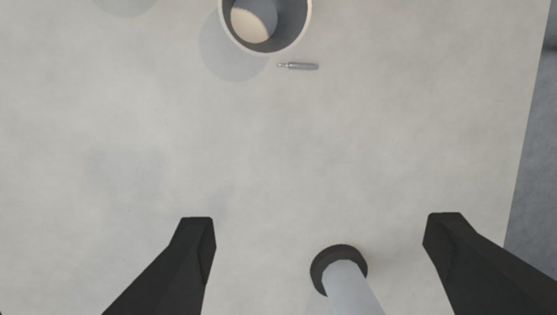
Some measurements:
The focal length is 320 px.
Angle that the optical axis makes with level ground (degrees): 69
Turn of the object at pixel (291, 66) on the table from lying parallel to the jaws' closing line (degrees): 5
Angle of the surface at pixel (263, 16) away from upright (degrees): 90
